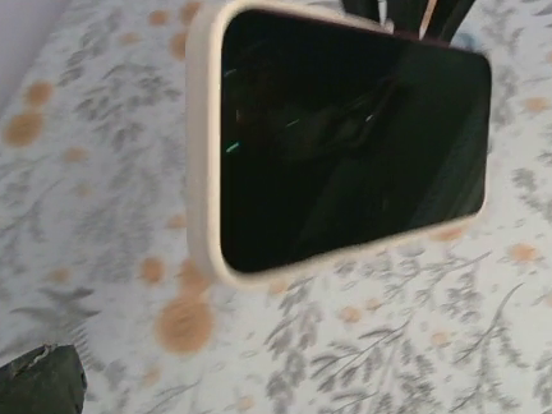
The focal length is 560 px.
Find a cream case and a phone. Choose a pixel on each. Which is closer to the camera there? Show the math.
Cream case: at (210, 23), depth ~ 13.1 cm
Phone: at (337, 109), depth ~ 16.3 cm
Comparison: 13.1 < 16.3
Closer to the camera: cream case
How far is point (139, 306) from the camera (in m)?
0.443
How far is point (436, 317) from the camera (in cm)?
41.5
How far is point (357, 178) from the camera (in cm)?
17.1
